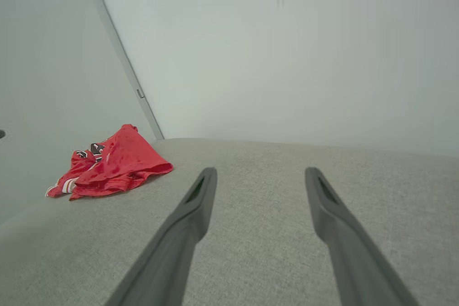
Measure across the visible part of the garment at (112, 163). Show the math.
True size ≈ 23.0 cm
Endpoints: (46, 194), (151, 146)
Size in pixels = √((151 − 46)² + (194 − 146)²) = 115 px
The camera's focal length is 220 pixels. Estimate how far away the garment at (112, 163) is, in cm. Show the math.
Depth = focal length × true size ÷ size in pixels = 220 × 23.0 ÷ 115 = 44.0 cm
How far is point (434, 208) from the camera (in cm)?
20.5
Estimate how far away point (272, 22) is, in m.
0.49
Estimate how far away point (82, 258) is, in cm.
24.3
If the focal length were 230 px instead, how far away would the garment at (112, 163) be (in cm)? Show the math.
Depth = focal length × true size ÷ size in pixels = 230 × 23.0 ÷ 115 = 46.0 cm
